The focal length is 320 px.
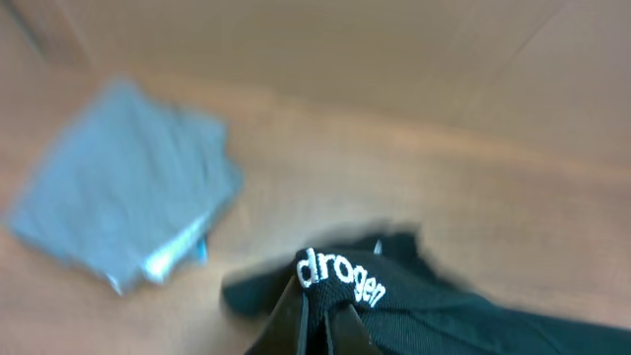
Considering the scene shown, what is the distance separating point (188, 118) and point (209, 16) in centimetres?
19.9

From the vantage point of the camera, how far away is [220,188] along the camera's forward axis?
47.5 centimetres

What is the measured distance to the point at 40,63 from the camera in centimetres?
60.6

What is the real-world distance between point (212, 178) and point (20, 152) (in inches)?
13.06

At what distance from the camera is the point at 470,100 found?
27.60 inches

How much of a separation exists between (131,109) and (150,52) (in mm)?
228

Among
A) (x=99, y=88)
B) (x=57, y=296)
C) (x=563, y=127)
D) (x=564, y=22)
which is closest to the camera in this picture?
(x=57, y=296)

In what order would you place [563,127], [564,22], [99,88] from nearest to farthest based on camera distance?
1. [564,22]
2. [99,88]
3. [563,127]

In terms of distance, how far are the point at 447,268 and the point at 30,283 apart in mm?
644

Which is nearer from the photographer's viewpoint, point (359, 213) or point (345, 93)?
point (359, 213)

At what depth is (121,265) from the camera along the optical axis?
379 millimetres

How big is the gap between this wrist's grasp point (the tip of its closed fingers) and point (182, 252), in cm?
39.0

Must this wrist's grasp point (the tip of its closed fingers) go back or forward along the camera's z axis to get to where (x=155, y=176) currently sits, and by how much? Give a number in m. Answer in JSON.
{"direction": "forward", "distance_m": 0.352}

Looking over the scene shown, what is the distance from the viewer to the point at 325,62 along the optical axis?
63.4cm

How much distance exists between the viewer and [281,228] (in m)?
0.55

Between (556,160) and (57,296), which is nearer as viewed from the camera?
(57,296)

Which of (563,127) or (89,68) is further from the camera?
(563,127)

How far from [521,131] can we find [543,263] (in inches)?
12.74

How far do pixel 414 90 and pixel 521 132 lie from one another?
31.7cm

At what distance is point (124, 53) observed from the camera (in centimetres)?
64.4

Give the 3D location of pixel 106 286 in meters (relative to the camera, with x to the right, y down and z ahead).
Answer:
(-0.298, 0.153, 0.450)

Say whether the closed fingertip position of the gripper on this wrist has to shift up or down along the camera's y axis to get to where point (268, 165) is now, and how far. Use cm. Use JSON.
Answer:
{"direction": "up", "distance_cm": 5.9}

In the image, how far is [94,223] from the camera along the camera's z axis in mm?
397

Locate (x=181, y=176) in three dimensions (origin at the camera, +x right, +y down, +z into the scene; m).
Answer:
(-0.194, -0.003, 0.460)

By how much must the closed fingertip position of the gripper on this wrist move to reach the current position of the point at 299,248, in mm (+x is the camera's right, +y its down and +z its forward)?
(-29, 83, 444)

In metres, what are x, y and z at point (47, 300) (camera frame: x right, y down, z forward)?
(-0.363, 0.164, 0.428)

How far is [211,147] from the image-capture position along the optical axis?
0.50 m
